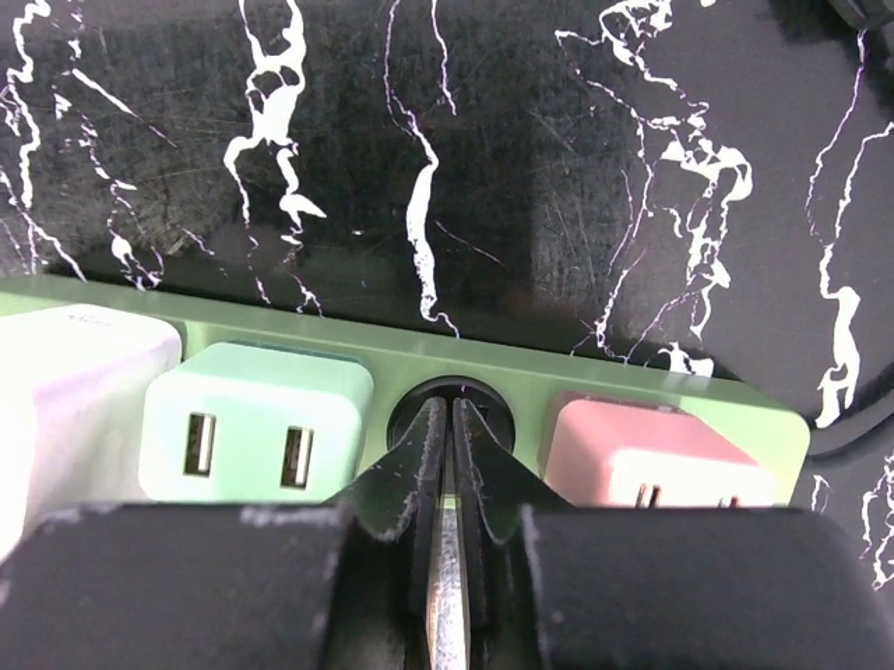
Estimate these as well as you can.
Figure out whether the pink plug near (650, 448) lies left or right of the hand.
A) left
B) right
B
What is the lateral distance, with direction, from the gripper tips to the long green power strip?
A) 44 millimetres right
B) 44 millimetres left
A
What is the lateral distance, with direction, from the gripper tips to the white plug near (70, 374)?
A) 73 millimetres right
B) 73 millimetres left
B
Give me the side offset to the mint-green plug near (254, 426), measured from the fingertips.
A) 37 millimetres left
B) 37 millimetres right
A
